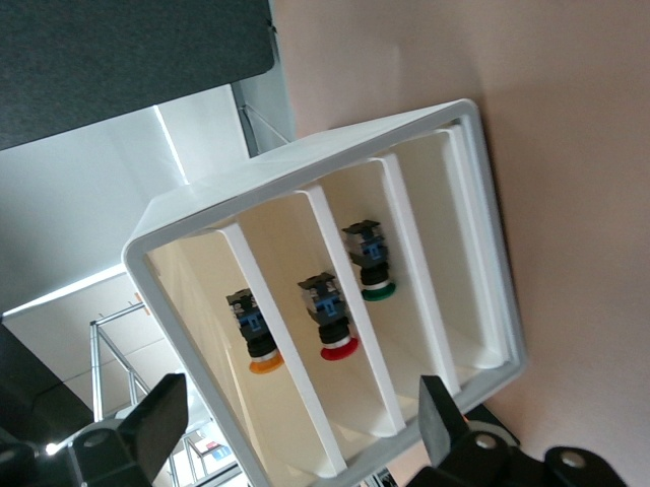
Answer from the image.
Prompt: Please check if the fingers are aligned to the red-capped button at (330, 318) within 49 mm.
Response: yep

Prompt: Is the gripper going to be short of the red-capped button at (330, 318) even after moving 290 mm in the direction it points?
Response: nope

